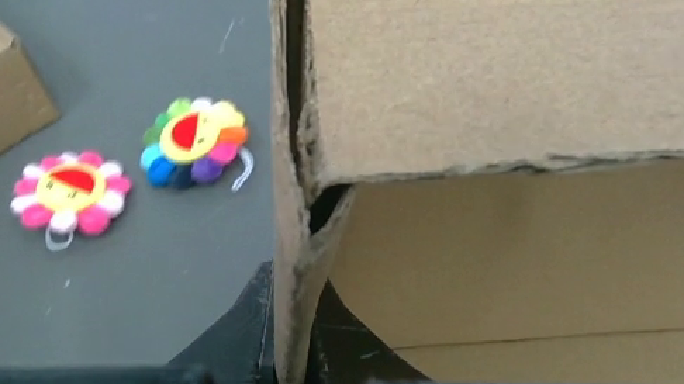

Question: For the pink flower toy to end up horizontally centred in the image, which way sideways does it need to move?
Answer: right

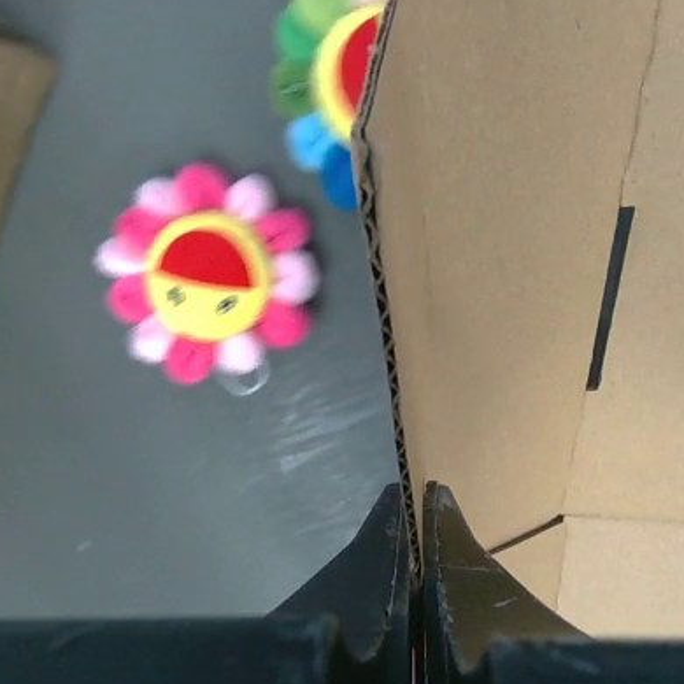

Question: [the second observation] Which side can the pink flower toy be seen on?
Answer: left

